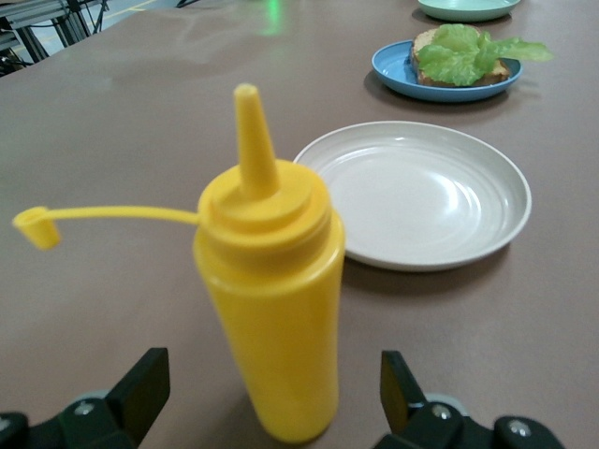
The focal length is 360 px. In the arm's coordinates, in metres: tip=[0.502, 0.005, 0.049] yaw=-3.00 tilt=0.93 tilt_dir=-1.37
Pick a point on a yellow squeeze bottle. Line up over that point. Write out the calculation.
Yellow squeeze bottle: at (269, 242)
Where the gripper would land: (278, 357)
Error right in the picture ≈ 0.008 m, ignoring height (the point only appears left of the landing spot because of the viewpoint)
Error up in the picture ≈ -0.012 m, ignoring height (the point only appears above the landing spot because of the viewpoint)
Picture right, in the arm's axes = (cos(yaw), sin(yaw)) = (cos(-3.00), sin(-3.00)) = (-0.990, -0.141)
Picture up, in the arm's axes = (-sin(yaw), cos(yaw)) = (0.141, -0.990)
Move = error right × picture right + error up × picture up = 0.008 × (-0.990, -0.141) + (-0.012) × (0.141, -0.990) = (-0.010, 0.011) m
Goal = tip + move = (0.502, 0.005) + (-0.010, 0.011) = (0.492, 0.016) m
Distance to move = √((-0.010)² + 0.011²) = 0.015 m
Already lined up (within 0.02 m)? 0.015 < 0.02, so yes
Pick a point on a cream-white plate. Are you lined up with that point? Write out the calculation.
Cream-white plate: at (429, 200)
Where the gripper would land: (278, 357)
Error right in the picture ≈ 0.121 m
Error up in the picture ≈ 0.169 m
Picture right, in the arm's axes = (cos(yaw), sin(yaw)) = (cos(-3.00), sin(-3.00)) = (-0.990, -0.141)
Picture up, in the arm's axes = (-sin(yaw), cos(yaw)) = (0.141, -0.990)
Move = error right × picture right + error up × picture up = 0.121 × (-0.990, -0.141) + 0.169 × (0.141, -0.990) = (-0.096, -0.184) m
Goal = tip + move = (0.502, 0.005) + (-0.096, -0.184) = (0.406, -0.179) m
Distance to move = √((-0.096)² + (-0.184)²) = 0.208 m
Lined up (within 0.02 m)? 0.208 ≥ 0.02, so no
